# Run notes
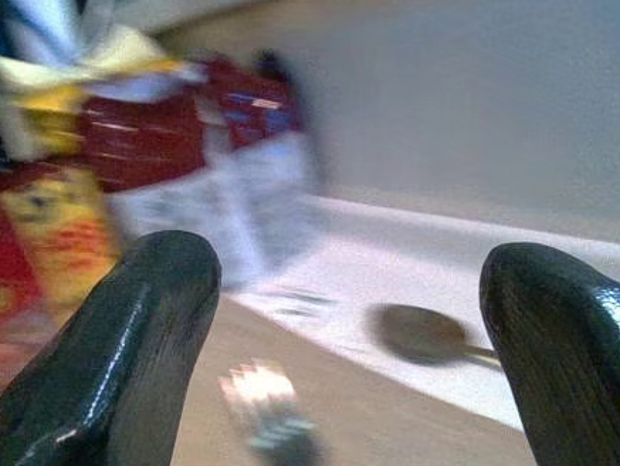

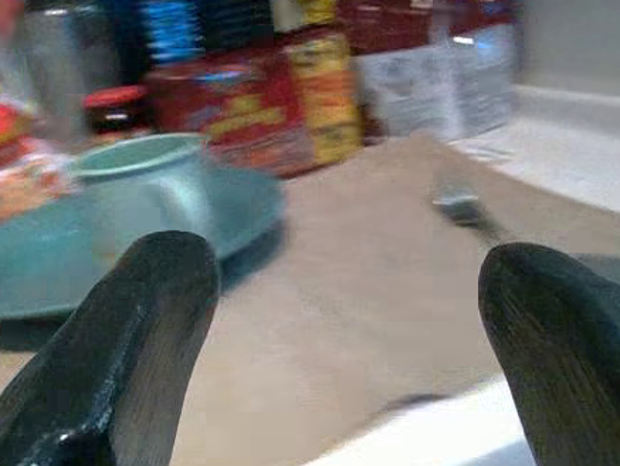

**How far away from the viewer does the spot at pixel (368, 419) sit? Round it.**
0.23 meters.

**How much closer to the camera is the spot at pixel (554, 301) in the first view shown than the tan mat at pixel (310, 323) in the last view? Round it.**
0.22 meters.

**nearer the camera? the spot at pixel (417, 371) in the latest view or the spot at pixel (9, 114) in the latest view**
The spot at pixel (417, 371) in the latest view.

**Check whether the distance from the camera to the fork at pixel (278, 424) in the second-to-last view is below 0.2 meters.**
No.

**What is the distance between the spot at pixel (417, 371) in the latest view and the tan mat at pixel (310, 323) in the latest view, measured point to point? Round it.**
0.07 meters.

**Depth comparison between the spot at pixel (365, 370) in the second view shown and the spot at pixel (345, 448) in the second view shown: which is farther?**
The spot at pixel (365, 370) in the second view shown.

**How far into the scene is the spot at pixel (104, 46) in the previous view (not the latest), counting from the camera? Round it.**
0.57 meters.

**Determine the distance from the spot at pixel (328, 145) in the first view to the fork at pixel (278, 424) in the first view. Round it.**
0.25 meters.

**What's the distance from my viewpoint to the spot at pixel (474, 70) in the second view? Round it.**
0.56 meters.

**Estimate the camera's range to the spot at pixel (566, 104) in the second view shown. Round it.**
0.52 meters.

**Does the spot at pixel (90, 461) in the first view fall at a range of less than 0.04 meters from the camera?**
No.

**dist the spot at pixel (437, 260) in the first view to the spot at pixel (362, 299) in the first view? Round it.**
0.06 meters.

